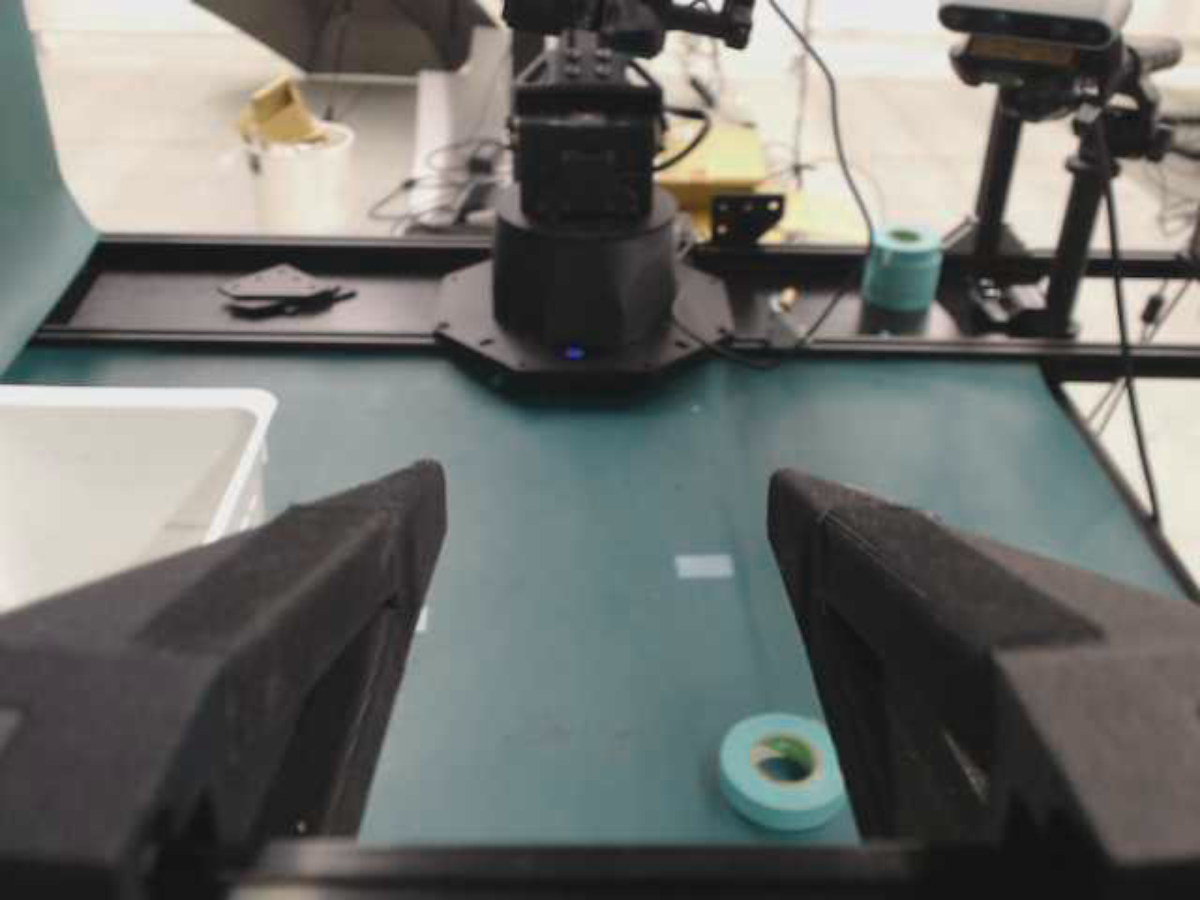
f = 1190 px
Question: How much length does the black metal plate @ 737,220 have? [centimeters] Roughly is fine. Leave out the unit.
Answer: 6

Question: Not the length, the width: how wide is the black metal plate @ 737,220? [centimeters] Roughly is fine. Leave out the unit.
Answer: 4

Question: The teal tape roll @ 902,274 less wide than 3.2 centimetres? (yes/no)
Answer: No.

